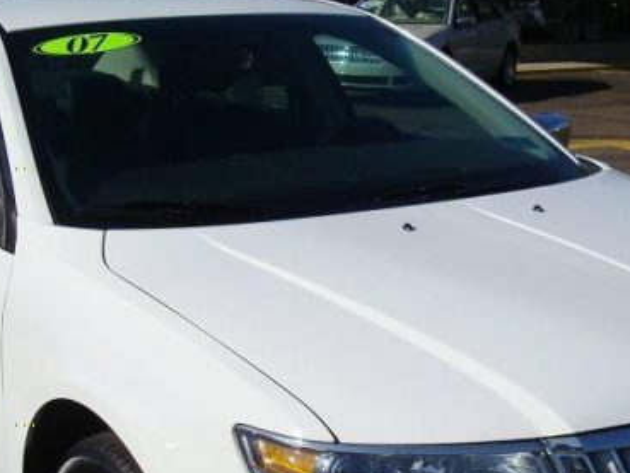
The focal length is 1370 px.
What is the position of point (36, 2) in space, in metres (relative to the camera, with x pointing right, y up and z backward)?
(-0.90, 0.75, -4.53)

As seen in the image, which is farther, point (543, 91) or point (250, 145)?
point (543, 91)

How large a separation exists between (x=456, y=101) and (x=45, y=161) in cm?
149

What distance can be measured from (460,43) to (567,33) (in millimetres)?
9336

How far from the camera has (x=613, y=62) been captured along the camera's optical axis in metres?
29.2

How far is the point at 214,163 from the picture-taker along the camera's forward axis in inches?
152

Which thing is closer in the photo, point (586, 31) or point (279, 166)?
point (279, 166)

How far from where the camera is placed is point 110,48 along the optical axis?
4135 millimetres

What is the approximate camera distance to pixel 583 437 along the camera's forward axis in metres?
2.58

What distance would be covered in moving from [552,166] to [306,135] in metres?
0.77

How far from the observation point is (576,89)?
75.0ft

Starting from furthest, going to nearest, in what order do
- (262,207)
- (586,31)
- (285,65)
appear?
(586,31) > (285,65) > (262,207)

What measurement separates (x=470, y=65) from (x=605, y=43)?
31.7 ft

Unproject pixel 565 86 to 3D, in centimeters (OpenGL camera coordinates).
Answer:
(429, 256, -2352)

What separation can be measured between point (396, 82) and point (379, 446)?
2.22 metres

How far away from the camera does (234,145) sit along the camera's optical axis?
3.97 metres

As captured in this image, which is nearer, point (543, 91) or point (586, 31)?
point (543, 91)

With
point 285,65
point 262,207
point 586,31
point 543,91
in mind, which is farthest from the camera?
point 586,31

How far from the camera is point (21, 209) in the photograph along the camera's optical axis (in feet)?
11.7

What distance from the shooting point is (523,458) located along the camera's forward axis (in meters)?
2.57

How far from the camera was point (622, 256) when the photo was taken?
338 centimetres

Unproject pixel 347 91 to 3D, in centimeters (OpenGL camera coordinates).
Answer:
(11, 47, -451)

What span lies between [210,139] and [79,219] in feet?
1.99
